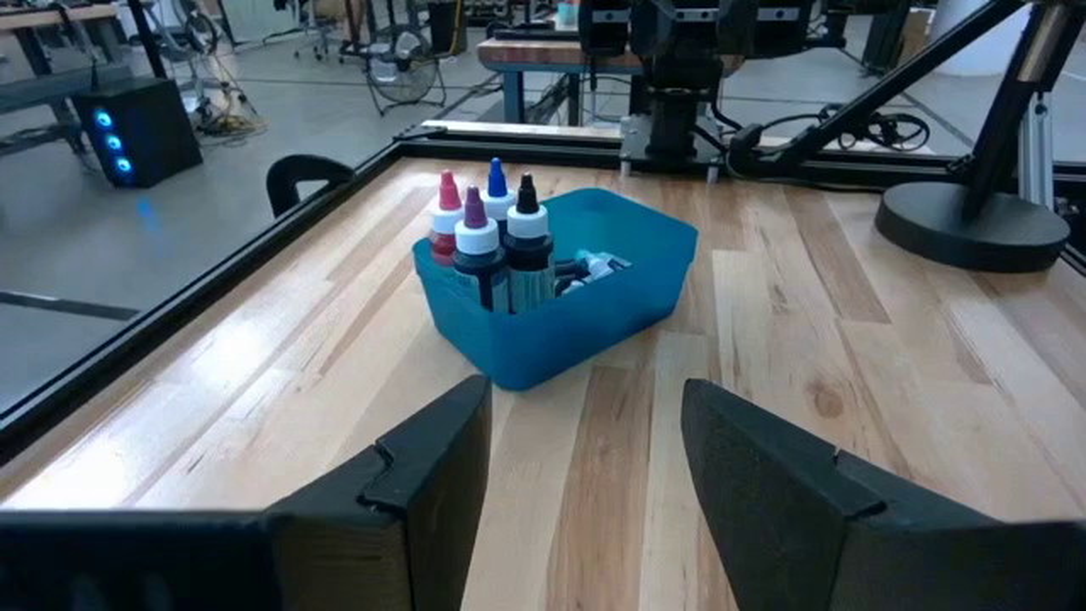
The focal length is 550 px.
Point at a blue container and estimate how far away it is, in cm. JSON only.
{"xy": [521, 347], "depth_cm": 33.6}
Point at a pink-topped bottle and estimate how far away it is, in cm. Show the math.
Pixel: (447, 213)
Opposite edges: (443, 265), (449, 172)
Apparent span = sqrt((449 - 443)**2 + (265 - 172)**2) = 93 px
Actual span ~ 6.2 cm
Distance = focal length * actual span / apparent span = 550 * 6.2 / 93 = 36.7 cm
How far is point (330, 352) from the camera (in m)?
0.40
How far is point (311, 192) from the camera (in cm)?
62.6
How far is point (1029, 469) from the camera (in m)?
0.30
